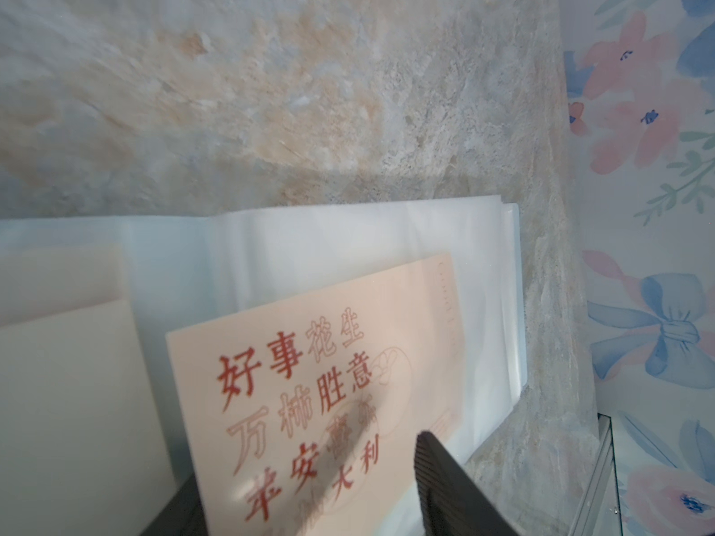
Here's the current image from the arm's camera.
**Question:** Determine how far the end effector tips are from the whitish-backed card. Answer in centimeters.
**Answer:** 2.0 cm

